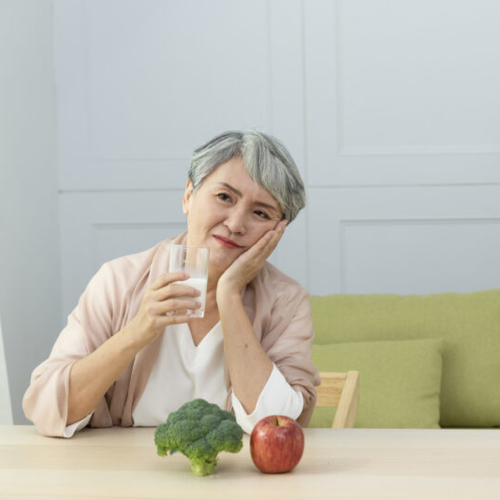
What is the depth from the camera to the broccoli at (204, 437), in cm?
259.5
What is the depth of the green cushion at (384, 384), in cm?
403.3
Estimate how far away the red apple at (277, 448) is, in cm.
260.3
